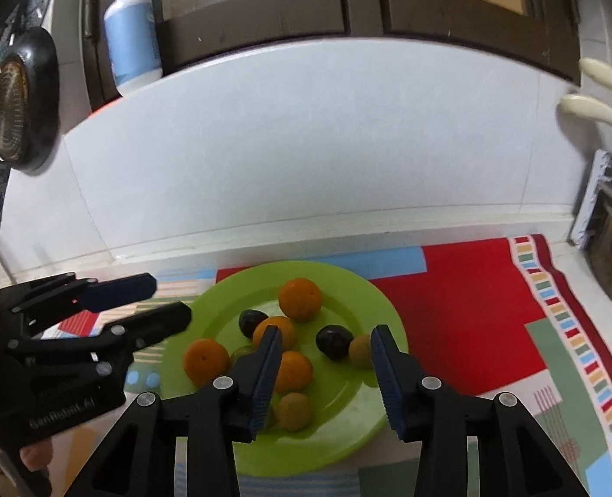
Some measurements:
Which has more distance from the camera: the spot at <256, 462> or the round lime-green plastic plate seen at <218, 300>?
the round lime-green plastic plate seen at <218, 300>
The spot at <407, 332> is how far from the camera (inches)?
8.8 in
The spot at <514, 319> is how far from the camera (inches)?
8.0 in
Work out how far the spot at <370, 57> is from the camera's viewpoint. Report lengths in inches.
7.6 in
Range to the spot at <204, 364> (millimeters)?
187 mm
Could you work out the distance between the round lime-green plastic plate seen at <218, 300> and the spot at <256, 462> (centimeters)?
17.1 cm
